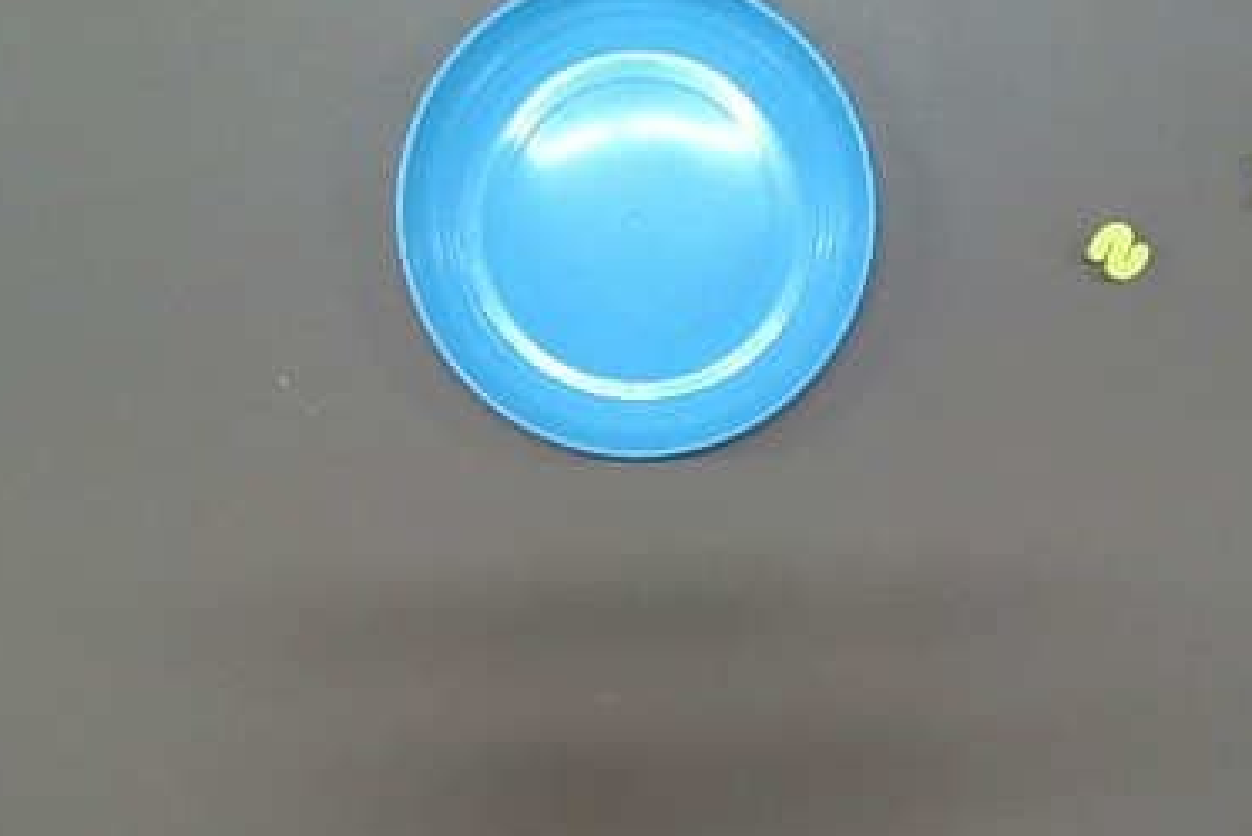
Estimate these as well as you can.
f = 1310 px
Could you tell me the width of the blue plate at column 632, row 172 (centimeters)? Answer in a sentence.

From the image, the width of the blue plate at column 632, row 172 is estimated at 19.8 cm.

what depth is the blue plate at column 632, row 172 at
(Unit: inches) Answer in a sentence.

The distance between the lens and the blue plate at column 632, row 172 is 21.6 in.

